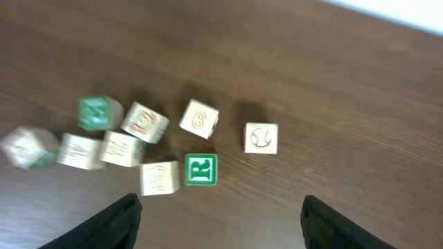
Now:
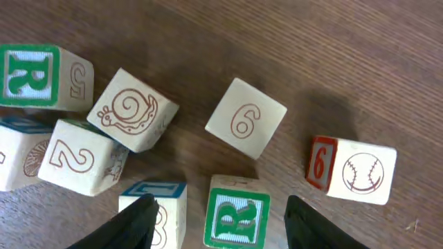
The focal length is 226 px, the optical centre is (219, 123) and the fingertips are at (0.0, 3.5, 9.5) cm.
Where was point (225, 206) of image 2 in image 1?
[194, 163]
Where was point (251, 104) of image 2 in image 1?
[201, 111]
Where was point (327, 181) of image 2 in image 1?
[244, 145]
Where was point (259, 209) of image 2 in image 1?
[211, 163]
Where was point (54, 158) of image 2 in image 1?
[109, 150]
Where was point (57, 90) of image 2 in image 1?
[110, 119]
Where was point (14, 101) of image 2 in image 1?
[91, 126]
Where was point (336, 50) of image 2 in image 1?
[250, 79]
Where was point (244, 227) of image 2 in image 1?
[205, 172]
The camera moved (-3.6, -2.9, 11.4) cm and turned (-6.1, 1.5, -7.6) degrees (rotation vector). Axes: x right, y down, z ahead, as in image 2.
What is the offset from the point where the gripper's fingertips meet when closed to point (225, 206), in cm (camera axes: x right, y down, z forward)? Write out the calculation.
Match in image 1: (194, 163)
Lens distortion: small
Corrected for the turn = (194, 163) rotated by (6.1, -1.5, 7.6) degrees = (185, 135)
Parallax in y = 135 - 206 = -71 px
Pixels from centre = 135 - 123 = 12 px
Depth = (focal length * move down - pixels from centre * move ahead) / parallax = (226 * (-2.9) - 12 * 11.4) / (-71) = (-655.4 - 136.8) / (-71) = -792.2 / (-71) = 11.2 cm
Right of the camera = (x - centre x) * depth / focal length = (225 - 219) * 11.2 / 226 = 0.3 cm
Down from the camera = (y - centre y) * depth / focal length = (206 - 123) * 11.2 / 226 = 4.1 cm
Offset = (right, down, depth) - fingertips = (0.3, 4.1, 11.2) - (0.0, 3.5, 9.5) = (0.3, 0.6, 1.7) cm
Between the fingers? maybe
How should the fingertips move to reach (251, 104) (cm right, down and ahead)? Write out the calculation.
Match in image 1: (201, 111)
Lens distortion: small
Corrected for the turn = (201, 111) rotated by (6.1, -1.5, 7.6) degrees = (198, 84)
Parallax in x = 198 - 251 = -53 px
Pixels from centre = 198 - 219 = -21 px
Depth = (focal length * move right - pixels from centre * move ahead) / parallax = (226 * (-3.6) - (-21) * 11.4) / (-53) = (-813.6 - (-239.4)) / (-53) = -574.2 / (-53) = 10.8 cm
Right of the camera = (x - centre x) * depth / focal length = (251 - 219) * 10.8 / 226 = 1.5 cm
Down from the camera = (y - centre y) * depth / focal length = (104 - 123) * 10.8 / 226 = -0.9 cm
Offset = (right, down, depth) - fingertips = (1.5, -0.9, 10.8) - (0.0, 3.5, 9.5) = (1.5, -4.4, 1.3) cm
Between the fingers? no
